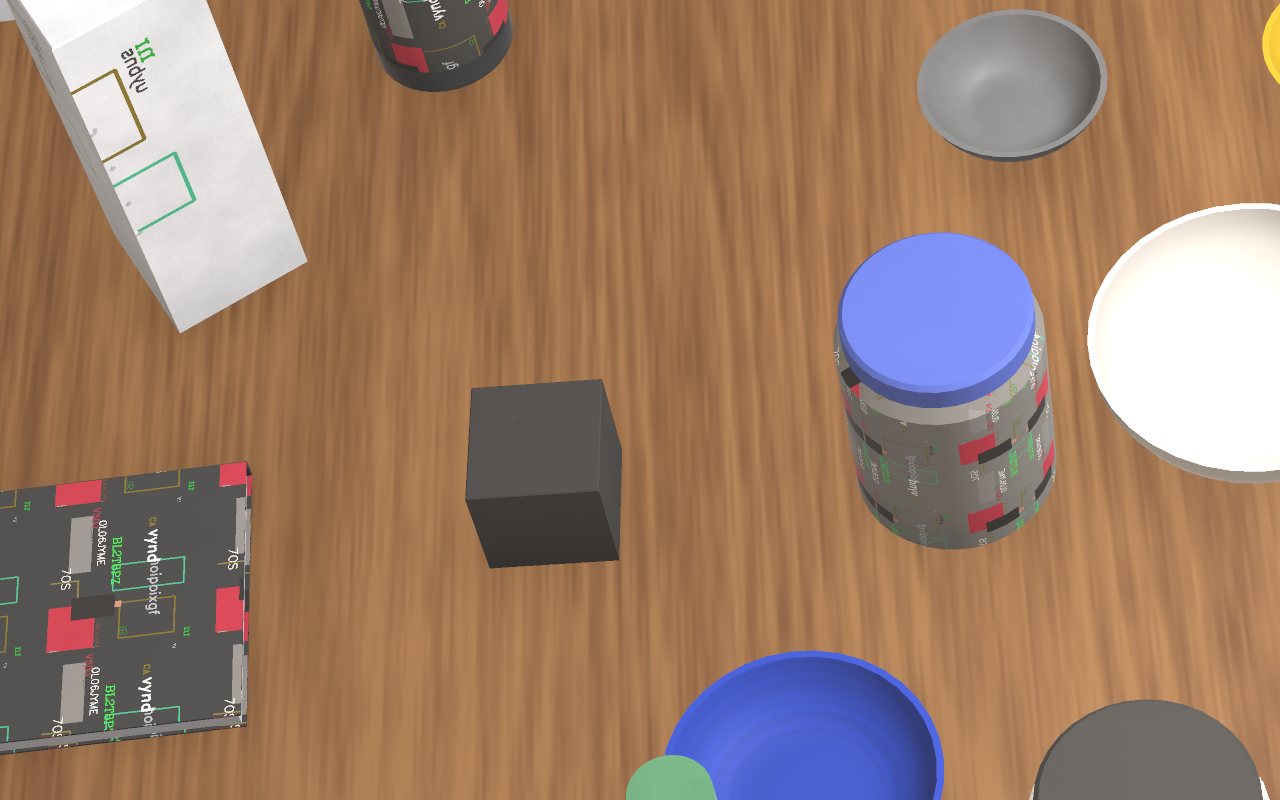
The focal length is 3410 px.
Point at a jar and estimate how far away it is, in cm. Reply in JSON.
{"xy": [946, 390], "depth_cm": 135.9}
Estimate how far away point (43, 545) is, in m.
1.517
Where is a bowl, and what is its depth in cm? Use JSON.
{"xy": [1012, 84], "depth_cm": 159.0}
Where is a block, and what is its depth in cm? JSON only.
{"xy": [544, 474], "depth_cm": 144.2}
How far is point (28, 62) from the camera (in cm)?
169.6
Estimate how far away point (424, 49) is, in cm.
161.9
